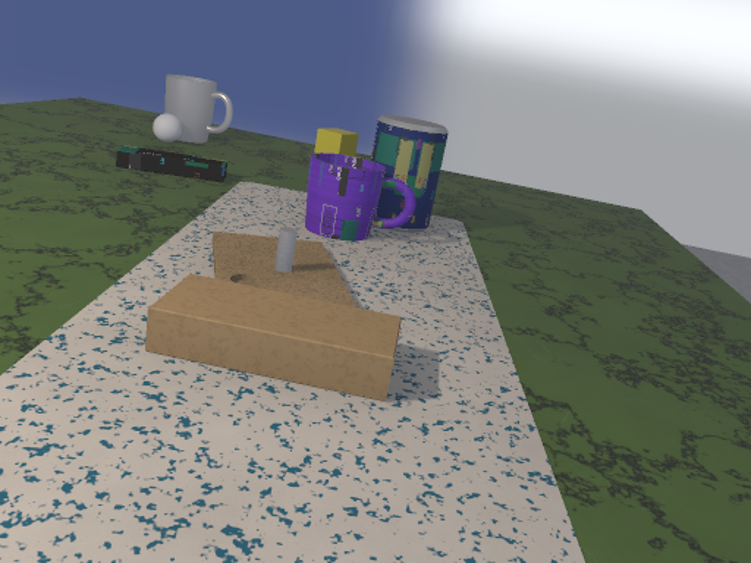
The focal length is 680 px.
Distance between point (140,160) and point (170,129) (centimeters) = 18.8 centimeters
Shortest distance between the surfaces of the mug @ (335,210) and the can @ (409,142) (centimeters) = 1.8 centimeters
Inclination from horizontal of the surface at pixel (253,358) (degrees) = 90 degrees
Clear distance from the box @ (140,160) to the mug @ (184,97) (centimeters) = 19.3 centimeters
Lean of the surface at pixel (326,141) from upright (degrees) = 0 degrees
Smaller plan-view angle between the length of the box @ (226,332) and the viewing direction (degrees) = 87 degrees
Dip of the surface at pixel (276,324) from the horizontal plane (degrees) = 1 degree
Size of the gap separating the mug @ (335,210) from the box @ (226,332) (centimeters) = 22.5 centimeters
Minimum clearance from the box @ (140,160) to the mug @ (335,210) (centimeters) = 15.2 centimeters
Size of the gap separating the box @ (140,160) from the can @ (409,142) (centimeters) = 16.7 centimeters
